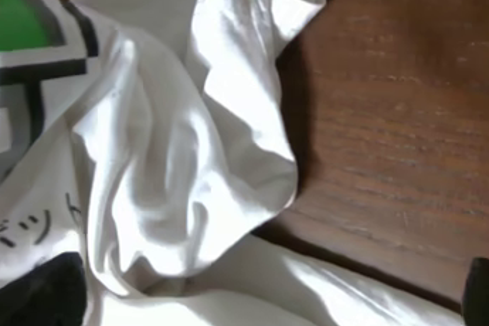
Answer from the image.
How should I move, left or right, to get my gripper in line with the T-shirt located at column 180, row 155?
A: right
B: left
B
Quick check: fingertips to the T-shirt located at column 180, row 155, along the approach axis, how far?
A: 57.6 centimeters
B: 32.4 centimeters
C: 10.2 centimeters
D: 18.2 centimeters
C
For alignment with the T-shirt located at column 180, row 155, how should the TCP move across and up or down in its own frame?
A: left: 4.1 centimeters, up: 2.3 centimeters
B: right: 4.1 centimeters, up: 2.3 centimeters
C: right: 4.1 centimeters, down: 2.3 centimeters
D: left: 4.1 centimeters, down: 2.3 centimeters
D
